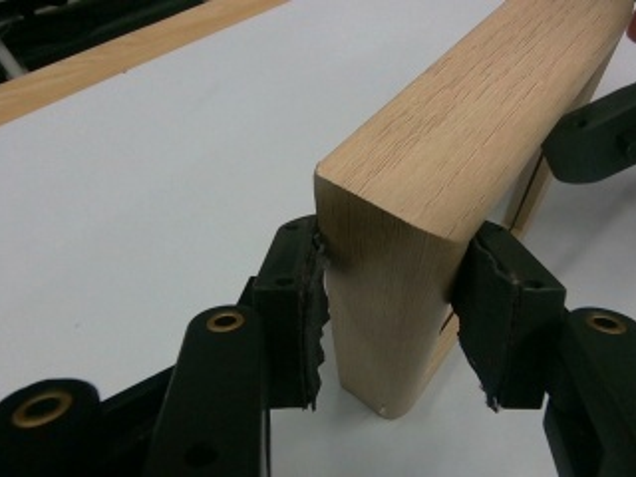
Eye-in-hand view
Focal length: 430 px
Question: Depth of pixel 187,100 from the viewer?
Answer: ~0.304 meters

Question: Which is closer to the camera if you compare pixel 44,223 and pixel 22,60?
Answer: pixel 44,223

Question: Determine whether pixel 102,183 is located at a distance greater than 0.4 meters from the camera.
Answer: nope

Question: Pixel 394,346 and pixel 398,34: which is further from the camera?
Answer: pixel 398,34

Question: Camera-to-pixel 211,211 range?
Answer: ~0.241 meters

